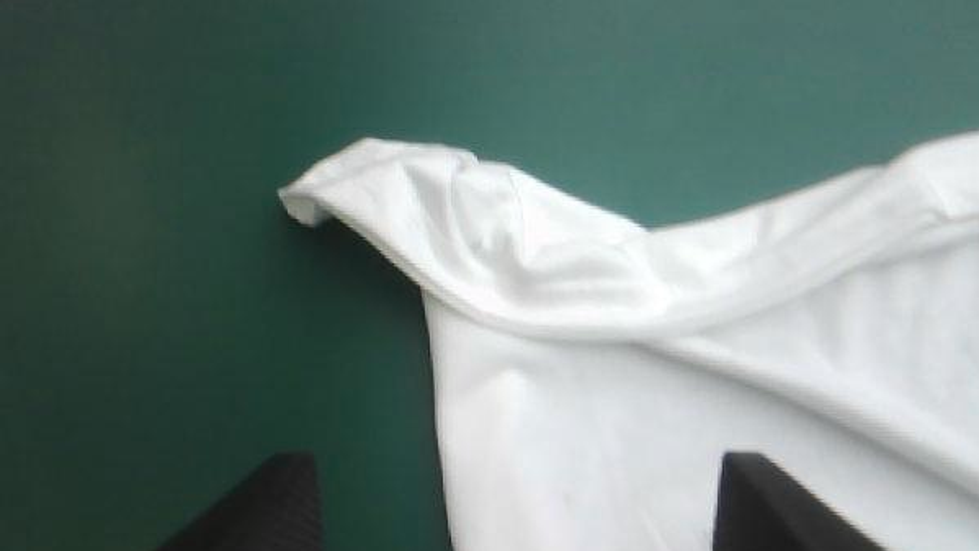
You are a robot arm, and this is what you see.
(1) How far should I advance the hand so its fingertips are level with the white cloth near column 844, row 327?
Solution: 20 cm from the fingertips.
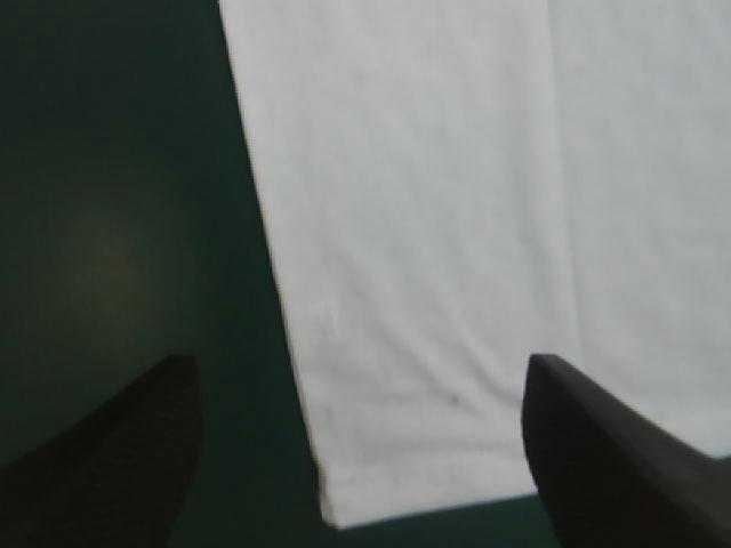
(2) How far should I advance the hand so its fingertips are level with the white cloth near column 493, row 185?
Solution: 14 cm from the fingertips.
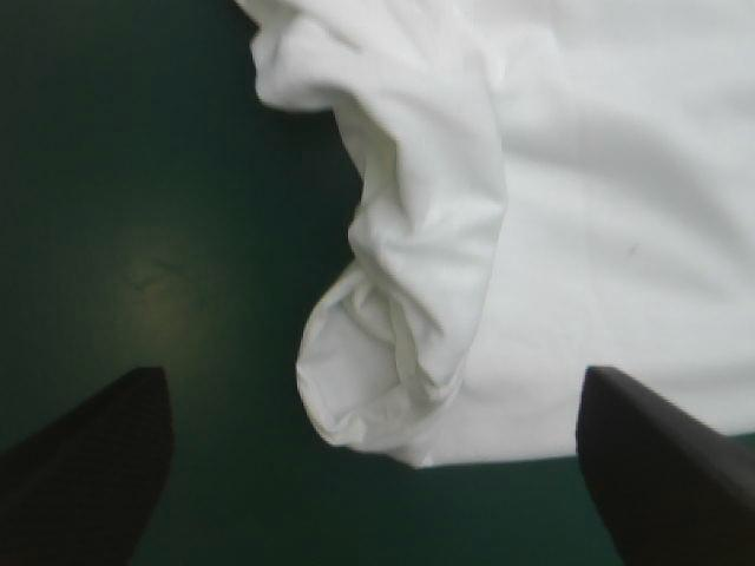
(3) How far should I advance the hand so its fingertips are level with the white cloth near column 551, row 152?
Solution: 15 cm from the fingertips.
